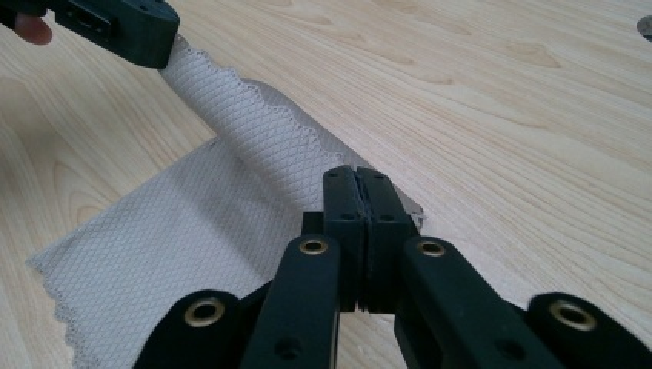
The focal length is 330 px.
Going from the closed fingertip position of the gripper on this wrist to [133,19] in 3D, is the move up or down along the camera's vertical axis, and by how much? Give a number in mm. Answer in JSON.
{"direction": "up", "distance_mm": 69}

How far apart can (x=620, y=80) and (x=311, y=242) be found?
257 mm

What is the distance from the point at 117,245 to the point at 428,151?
177 millimetres

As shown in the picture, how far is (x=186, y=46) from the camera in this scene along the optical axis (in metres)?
0.135

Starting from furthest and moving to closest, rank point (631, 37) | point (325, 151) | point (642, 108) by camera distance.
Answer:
point (631, 37), point (642, 108), point (325, 151)

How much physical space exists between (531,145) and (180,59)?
7.44 inches

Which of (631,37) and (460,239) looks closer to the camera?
(460,239)

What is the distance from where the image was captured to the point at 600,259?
0.152 metres

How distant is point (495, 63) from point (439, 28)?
0.057m

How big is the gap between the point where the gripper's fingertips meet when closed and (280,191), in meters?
0.025

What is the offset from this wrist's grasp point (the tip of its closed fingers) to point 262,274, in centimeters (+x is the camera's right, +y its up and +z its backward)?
(-3.9, -3.5, -4.8)

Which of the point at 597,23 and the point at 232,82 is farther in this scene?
the point at 597,23

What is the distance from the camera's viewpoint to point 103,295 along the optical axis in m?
0.159

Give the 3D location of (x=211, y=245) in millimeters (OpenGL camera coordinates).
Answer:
(-58, -30, -169)

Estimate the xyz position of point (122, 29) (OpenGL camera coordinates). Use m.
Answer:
(-0.076, 0.058, -0.124)

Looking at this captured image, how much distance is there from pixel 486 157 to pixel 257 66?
0.567 ft

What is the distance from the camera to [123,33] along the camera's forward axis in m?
0.125

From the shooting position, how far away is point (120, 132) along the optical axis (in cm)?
22.3

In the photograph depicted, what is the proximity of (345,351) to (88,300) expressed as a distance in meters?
0.124

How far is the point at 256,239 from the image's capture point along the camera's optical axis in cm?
17.0

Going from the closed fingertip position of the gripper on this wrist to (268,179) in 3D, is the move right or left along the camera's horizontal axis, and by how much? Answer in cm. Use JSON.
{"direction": "left", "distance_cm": 2.9}

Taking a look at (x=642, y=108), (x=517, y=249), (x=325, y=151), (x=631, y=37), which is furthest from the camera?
(x=631, y=37)

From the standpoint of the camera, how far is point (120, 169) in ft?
0.670

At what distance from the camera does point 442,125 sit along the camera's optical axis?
0.205 m

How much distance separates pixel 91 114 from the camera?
0.235 metres

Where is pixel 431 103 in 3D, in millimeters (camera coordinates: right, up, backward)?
(69, 53, -216)
